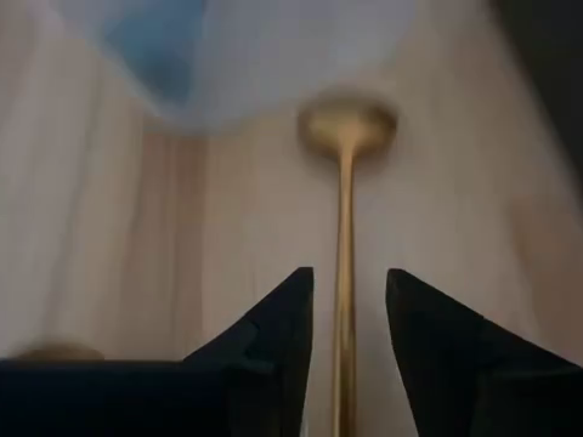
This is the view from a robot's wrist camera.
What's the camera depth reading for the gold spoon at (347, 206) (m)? That's 0.148 m.
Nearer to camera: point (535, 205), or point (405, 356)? Point (405, 356), it seems.
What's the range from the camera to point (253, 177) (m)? It's 0.160 m away.
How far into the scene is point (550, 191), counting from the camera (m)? Roughly 0.146 m from the viewpoint.
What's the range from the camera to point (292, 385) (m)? That's 0.070 m.
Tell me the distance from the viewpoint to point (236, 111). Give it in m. Approximately 0.177 m.
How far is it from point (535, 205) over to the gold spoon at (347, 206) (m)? Approximately 0.072 m.
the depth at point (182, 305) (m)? Roughly 0.138 m from the viewpoint.
